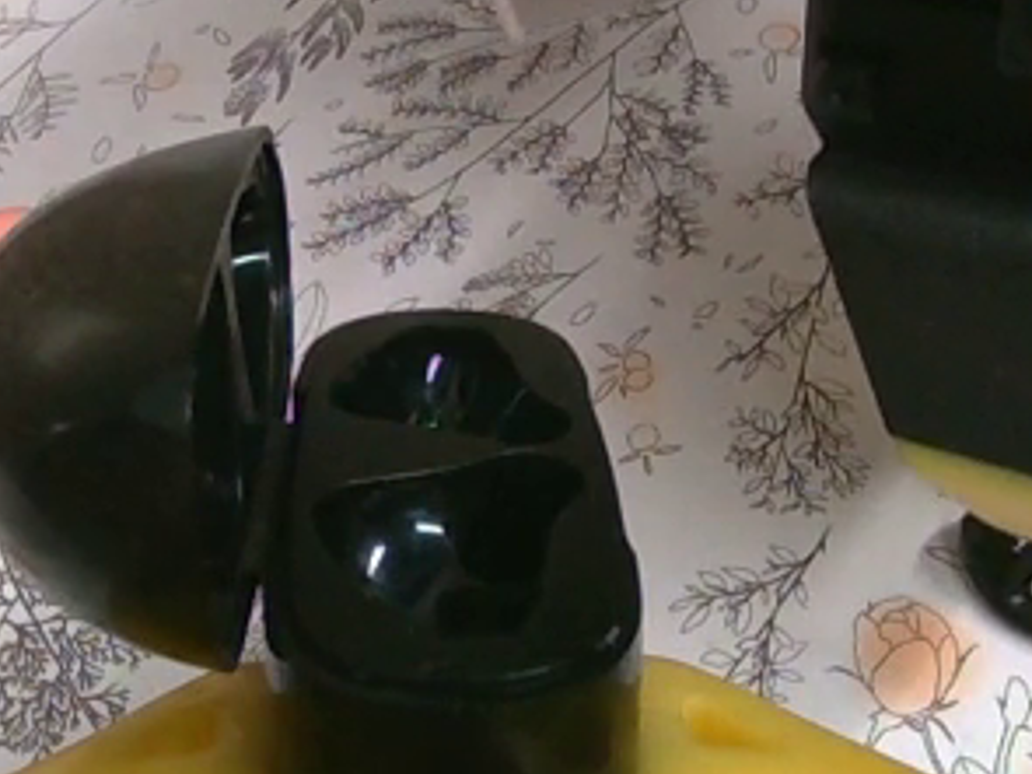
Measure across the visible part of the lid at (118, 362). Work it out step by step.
Actual span ≈ 2.9 cm
Opposite edges: (118, 166), (118, 635)
Span in the image = 635 - 166 = 469 px
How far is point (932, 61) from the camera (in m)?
0.147
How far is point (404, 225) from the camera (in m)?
0.291
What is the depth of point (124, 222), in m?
0.080
